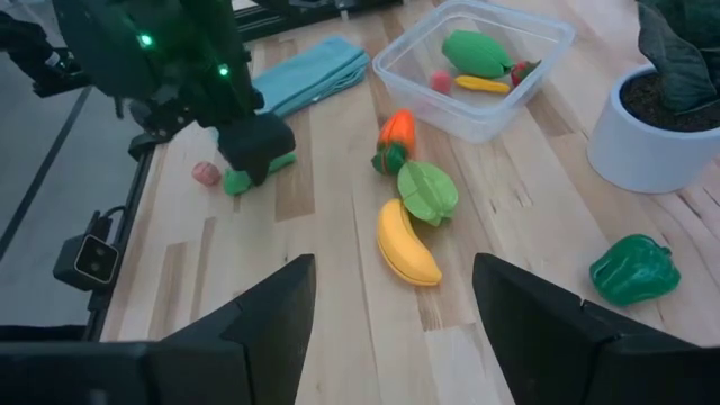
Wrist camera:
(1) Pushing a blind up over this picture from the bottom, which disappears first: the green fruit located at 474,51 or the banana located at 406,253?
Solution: the banana
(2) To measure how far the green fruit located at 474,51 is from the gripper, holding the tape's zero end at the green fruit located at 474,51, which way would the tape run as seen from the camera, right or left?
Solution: left
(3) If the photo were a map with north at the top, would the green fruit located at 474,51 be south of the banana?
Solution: no
